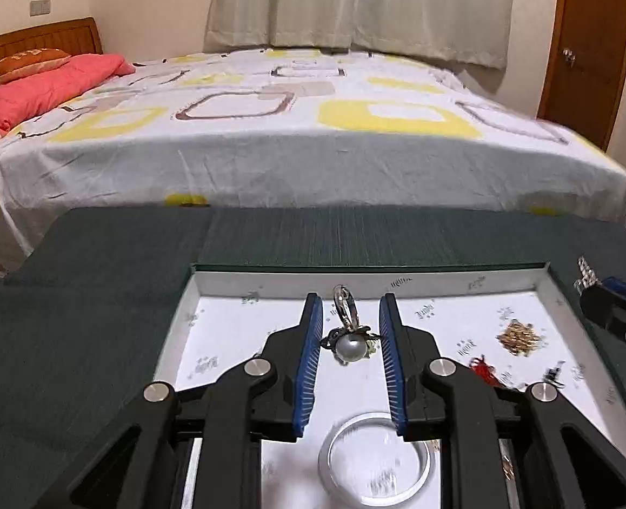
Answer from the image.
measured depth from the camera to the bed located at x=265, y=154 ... 44.3 centimeters
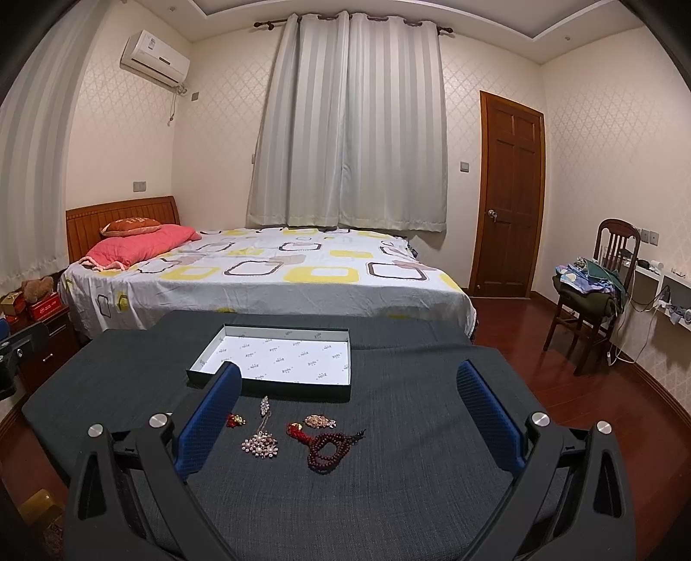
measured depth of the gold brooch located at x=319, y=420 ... 39.7 centimeters
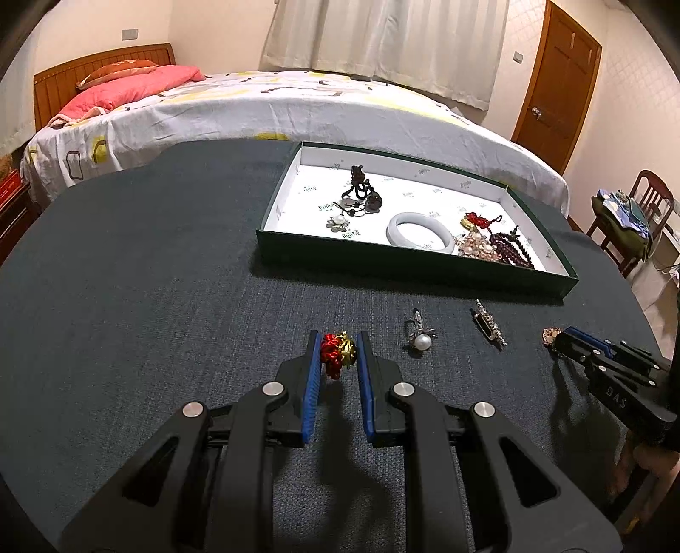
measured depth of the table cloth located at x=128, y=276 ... 16.9 centimeters
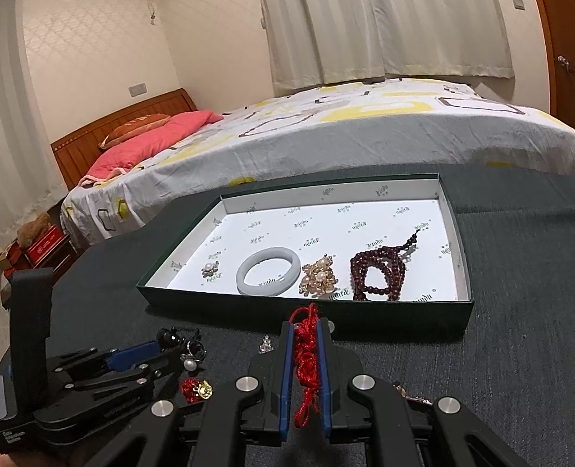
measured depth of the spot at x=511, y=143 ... 38.8 centimeters
